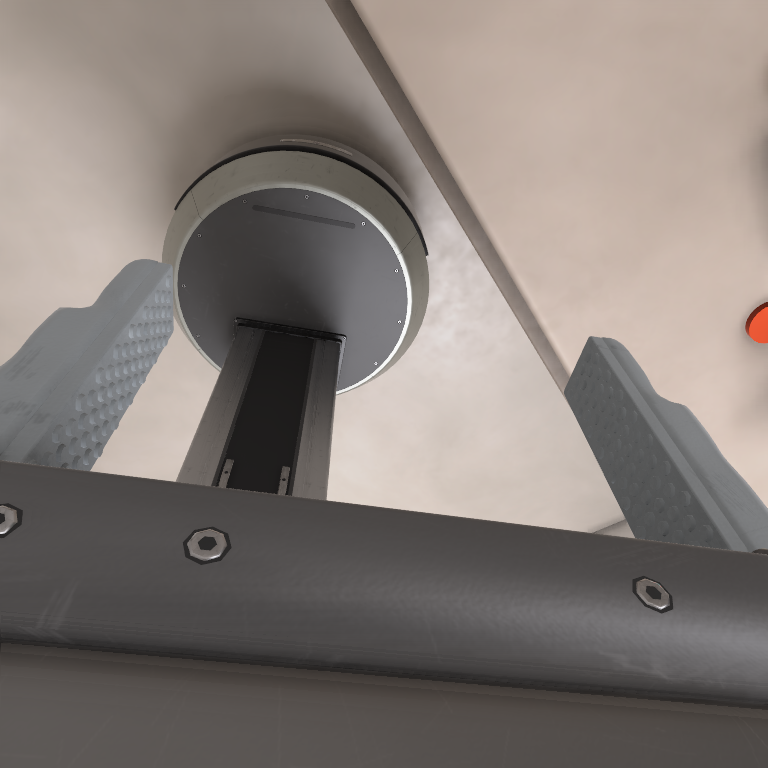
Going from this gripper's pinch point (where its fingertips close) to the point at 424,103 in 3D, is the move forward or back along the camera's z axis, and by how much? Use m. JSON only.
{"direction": "forward", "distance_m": 0.349}

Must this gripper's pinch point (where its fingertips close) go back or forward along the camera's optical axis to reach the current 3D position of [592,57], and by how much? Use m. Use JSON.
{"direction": "forward", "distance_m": 0.331}

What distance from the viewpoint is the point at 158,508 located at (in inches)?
2.39

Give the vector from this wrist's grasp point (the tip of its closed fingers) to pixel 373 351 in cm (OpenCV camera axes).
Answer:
(-2.2, -5.5, 103.6)

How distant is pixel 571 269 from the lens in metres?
0.594

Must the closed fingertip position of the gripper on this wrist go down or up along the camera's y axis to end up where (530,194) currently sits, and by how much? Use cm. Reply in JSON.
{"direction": "up", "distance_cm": 17.2}

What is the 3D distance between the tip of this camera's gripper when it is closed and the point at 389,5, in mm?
428

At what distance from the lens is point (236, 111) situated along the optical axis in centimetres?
115.3

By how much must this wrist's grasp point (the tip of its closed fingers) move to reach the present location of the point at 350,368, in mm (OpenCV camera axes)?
(-73, -20, 1060)

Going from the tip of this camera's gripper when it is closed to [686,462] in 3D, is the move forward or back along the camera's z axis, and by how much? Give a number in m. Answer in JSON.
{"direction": "back", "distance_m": 0.041}

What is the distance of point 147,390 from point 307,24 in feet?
3.250

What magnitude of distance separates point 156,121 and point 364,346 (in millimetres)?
636

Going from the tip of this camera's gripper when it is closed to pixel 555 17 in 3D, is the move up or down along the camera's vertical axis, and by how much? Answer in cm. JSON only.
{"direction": "up", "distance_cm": 29.3}

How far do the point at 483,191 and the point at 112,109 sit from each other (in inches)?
37.99

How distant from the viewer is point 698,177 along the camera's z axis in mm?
542

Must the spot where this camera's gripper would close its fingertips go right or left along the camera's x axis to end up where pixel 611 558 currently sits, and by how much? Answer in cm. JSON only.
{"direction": "right", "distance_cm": 2.8}

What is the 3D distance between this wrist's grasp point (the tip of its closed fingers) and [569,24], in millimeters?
456

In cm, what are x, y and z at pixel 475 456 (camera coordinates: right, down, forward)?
(27.9, 22.1, 170.3)

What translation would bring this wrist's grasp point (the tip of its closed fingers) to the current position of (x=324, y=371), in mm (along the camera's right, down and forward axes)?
(-113, -10, 904)

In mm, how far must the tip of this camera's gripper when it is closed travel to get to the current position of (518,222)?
459
